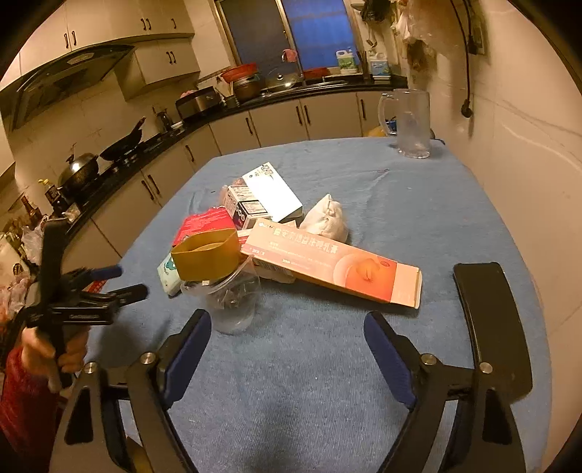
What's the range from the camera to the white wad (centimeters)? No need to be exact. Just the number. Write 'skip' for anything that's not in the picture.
25
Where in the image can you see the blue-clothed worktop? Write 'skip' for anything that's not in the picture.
column 418, row 189
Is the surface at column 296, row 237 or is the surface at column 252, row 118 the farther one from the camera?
surface at column 252, row 118
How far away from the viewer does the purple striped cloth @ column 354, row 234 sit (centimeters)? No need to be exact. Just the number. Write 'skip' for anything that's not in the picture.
skip
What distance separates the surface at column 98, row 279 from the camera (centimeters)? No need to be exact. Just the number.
24
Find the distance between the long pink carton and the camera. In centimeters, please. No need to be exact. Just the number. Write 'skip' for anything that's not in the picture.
21
